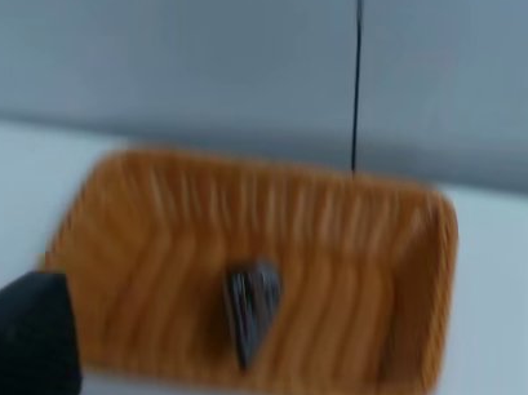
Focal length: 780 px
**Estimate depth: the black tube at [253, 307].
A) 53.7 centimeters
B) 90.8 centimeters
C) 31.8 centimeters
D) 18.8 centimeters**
A)

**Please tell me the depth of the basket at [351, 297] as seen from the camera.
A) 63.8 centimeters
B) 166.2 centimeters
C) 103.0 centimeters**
A)

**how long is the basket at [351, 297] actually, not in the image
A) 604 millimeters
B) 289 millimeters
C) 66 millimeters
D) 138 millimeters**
B)

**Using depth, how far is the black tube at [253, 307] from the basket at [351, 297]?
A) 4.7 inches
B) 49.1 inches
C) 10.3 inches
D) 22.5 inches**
A)

